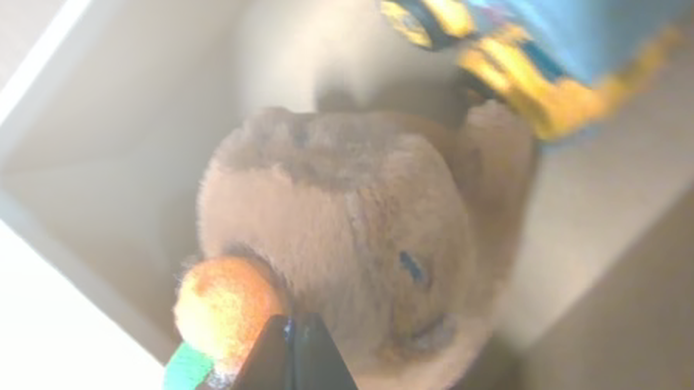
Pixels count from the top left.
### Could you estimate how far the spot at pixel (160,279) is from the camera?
I'd say 15.7 centimeters.

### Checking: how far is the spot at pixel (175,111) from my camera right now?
It's about 20.5 centimeters away.

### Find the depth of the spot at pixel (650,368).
Estimated at 16.5 centimeters.

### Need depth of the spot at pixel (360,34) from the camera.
20.2 centimeters, roughly.

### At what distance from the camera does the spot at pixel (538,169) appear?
I'd estimate 21.0 centimeters.

